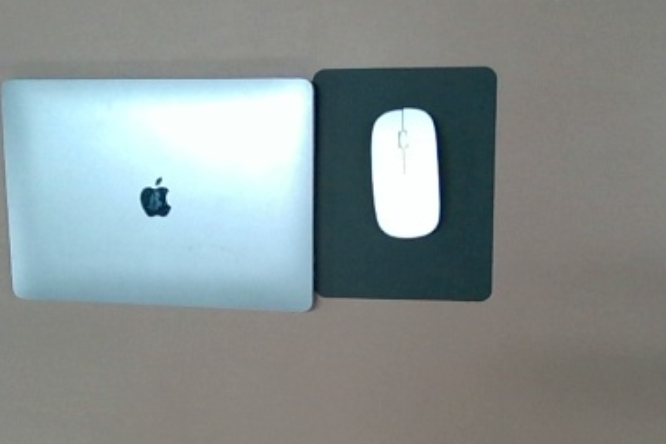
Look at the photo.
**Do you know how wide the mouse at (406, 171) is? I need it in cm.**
6.0 centimetres

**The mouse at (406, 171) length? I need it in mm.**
114 millimetres

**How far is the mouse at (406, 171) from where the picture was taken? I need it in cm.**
60.0 centimetres

